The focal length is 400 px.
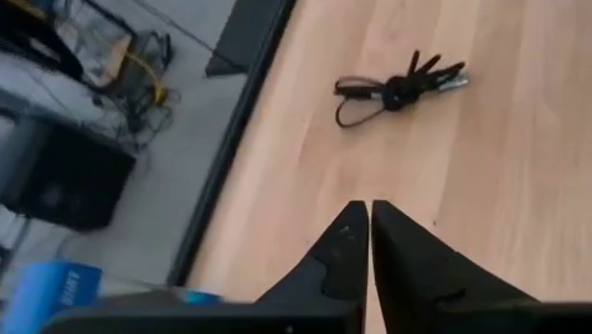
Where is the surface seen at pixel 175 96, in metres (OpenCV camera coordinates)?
(-0.739, -0.441, 2.557)

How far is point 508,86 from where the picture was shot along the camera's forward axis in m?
0.38

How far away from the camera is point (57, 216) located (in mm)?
2388

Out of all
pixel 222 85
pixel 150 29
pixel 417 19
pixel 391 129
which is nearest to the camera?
pixel 391 129

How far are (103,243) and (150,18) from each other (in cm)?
182.0

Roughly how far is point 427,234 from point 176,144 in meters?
2.35

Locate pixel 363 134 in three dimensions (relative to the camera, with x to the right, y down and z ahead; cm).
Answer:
(7.9, -3.8, 46.2)

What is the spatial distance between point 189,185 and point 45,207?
0.88 m

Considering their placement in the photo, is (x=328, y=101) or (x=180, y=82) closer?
(x=328, y=101)

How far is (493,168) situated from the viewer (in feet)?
1.17

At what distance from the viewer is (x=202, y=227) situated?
557mm

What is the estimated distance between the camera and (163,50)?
113.38 inches

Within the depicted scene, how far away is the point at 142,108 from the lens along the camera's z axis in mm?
2713

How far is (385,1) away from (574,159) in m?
0.33

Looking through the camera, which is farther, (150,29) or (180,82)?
(150,29)

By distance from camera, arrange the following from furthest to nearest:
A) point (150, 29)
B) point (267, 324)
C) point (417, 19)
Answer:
point (150, 29), point (417, 19), point (267, 324)

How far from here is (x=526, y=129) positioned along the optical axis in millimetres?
351

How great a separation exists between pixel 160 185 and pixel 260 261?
191.0 cm

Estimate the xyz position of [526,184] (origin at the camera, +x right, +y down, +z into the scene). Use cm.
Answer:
(20.1, 1.5, 33.3)

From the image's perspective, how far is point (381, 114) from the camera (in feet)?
1.50

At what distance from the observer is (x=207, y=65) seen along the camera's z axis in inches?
95.90

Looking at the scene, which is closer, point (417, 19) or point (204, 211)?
point (417, 19)

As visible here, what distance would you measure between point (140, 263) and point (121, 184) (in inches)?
27.35
